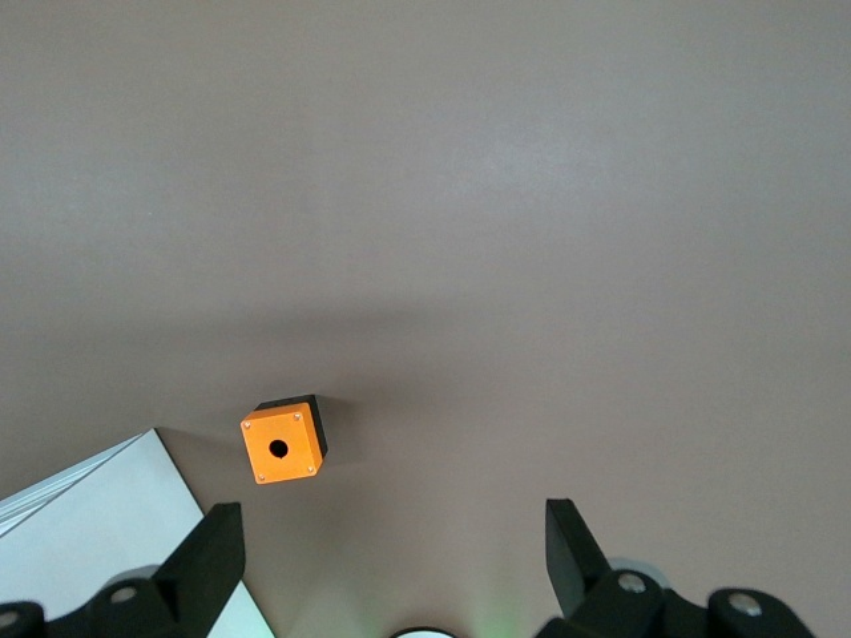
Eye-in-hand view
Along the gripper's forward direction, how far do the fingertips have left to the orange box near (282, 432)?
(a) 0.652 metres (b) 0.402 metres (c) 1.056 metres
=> (b) 0.402 metres
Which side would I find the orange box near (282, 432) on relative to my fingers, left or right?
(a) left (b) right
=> (a) left
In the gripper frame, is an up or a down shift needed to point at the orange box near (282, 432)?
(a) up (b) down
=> (b) down
